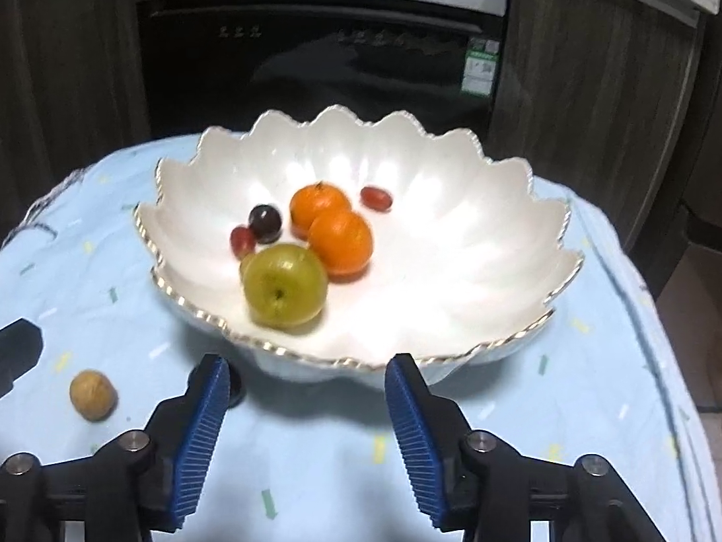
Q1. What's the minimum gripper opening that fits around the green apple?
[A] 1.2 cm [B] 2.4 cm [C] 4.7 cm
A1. [C] 4.7 cm

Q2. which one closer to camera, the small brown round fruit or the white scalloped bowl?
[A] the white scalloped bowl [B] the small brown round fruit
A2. [B] the small brown round fruit

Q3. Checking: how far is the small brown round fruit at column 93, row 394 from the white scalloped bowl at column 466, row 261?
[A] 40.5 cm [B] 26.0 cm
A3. [B] 26.0 cm

